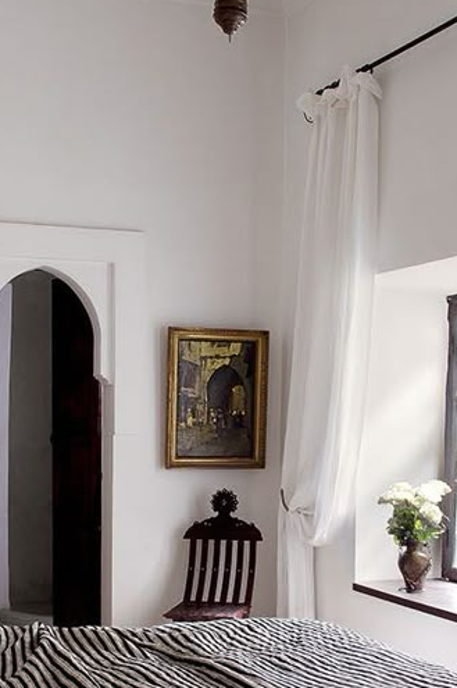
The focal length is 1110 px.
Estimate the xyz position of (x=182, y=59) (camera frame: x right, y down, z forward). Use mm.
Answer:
(-254, -1529, 6169)

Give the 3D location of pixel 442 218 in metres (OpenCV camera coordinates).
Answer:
(0.90, -0.52, 4.84)

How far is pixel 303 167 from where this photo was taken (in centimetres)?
608

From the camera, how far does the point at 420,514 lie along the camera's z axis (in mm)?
5054

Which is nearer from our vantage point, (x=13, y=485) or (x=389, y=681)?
(x=389, y=681)

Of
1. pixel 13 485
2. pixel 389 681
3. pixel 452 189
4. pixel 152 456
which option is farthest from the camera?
pixel 13 485

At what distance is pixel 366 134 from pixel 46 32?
5.92 ft

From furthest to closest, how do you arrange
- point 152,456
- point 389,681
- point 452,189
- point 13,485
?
1. point 13,485
2. point 152,456
3. point 452,189
4. point 389,681

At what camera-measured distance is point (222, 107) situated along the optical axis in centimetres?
625

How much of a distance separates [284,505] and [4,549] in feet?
9.32

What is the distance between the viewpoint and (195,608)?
5633mm

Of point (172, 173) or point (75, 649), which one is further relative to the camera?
point (172, 173)

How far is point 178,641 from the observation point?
3857 millimetres

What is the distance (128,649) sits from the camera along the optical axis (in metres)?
3.74

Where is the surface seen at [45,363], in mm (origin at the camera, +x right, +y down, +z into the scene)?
(-1351, 143, 8153)

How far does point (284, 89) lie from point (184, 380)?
172cm

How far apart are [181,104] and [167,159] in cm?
31

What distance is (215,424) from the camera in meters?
6.08

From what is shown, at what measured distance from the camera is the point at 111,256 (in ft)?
19.4

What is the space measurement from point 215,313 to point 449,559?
6.11 ft

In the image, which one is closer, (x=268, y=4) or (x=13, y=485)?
(x=268, y=4)

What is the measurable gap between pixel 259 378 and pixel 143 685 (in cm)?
310

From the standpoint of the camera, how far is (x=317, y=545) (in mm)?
5616
